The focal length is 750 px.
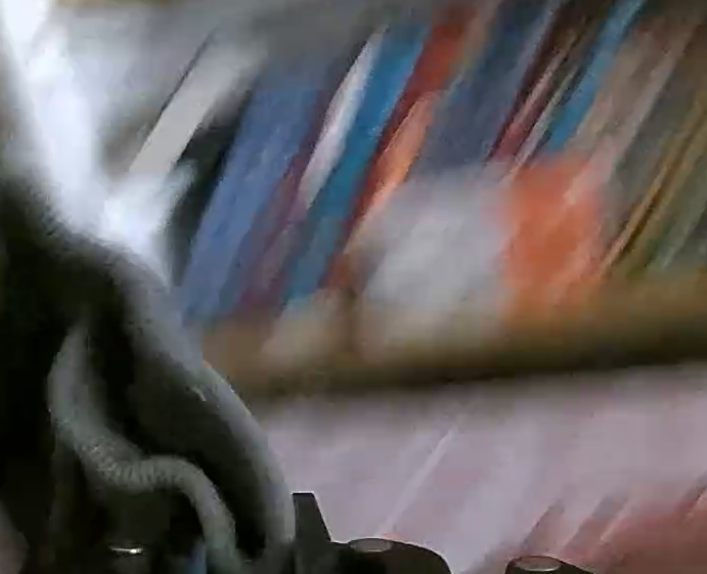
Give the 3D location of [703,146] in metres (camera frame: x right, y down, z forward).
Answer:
(0.215, -0.086, 0.427)

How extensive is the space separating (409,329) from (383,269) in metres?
0.042

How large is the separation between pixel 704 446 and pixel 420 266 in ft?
0.704

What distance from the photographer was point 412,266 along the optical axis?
18.59 inches

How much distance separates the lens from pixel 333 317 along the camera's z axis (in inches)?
21.29

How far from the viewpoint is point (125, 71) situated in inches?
25.28

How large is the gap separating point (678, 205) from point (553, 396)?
145mm

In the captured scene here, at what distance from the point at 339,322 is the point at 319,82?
0.561ft

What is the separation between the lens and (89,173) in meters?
0.541

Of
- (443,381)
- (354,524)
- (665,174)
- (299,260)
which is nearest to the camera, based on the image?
(354,524)

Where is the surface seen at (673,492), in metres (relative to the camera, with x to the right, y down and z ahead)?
(0.132, 0.080, 0.284)

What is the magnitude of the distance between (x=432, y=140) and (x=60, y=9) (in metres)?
0.289

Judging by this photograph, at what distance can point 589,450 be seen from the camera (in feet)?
1.125

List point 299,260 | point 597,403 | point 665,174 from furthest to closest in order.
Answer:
point 299,260 > point 665,174 > point 597,403

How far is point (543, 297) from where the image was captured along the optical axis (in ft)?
1.450

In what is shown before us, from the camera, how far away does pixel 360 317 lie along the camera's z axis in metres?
0.524

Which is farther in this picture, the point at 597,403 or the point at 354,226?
the point at 354,226

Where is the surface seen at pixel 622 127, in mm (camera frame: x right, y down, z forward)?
(170, -99, 451)

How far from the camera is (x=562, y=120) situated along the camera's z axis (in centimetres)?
46.1

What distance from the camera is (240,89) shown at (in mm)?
560

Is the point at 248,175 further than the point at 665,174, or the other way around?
the point at 248,175

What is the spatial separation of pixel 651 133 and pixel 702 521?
0.868 feet
